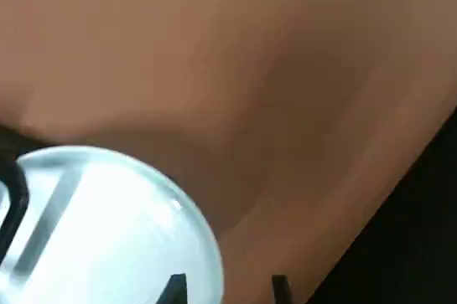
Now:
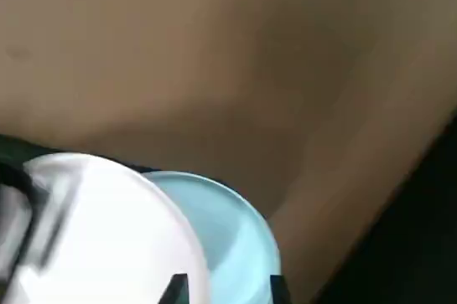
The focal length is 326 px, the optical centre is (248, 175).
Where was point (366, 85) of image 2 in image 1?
[350, 75]
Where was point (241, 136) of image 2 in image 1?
[196, 116]
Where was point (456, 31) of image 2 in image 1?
[449, 31]
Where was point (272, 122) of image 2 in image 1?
[237, 104]
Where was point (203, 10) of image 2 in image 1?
out of view
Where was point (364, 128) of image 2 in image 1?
[345, 128]
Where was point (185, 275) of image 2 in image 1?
on the gripper
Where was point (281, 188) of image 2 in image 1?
[245, 190]
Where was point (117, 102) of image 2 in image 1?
[17, 38]
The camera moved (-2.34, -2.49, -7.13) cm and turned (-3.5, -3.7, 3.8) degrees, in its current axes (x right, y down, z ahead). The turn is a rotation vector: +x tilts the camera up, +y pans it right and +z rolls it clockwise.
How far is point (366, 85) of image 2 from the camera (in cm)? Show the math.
Match in image 1: (350, 75)
Lens distortion: small
Corrected for the turn = (350, 75) rotated by (3.5, 3.7, -3.8) degrees = (368, 43)
Disparity in y = 43 - 85 = -42 px
Pixels from centre = 43 - 175 = -132 px
Depth = (focal length · move down - pixels from centre · move ahead) / disparity = (326 · (-2.49) - (-132) · (-7.13)) / (-42) = (-811.74 - 941.16) / (-42) = -1752.9 / (-42) = 41.7 cm
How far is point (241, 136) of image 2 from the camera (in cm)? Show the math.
Match in image 1: (196, 116)
Lens distortion: small
Corrected for the turn = (196, 116) rotated by (3.5, 3.7, -3.8) degrees = (212, 99)
Disparity in y = 99 - 136 = -37 px
Pixels from centre = 99 - 175 = -76 px
Depth = (focal length · move down - pixels from centre · move ahead) / disparity = (326 · (-2.49) - (-76) · (-7.13)) / (-37) = (-811.74 - 541.88) / (-37) = -1353.62 / (-37) = 36.6 cm
